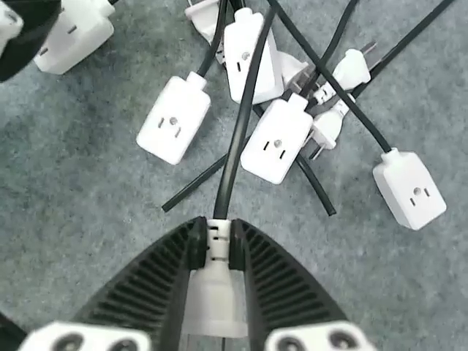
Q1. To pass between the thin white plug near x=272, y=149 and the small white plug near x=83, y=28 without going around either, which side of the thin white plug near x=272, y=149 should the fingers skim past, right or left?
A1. left

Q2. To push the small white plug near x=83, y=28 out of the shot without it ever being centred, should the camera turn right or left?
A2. right

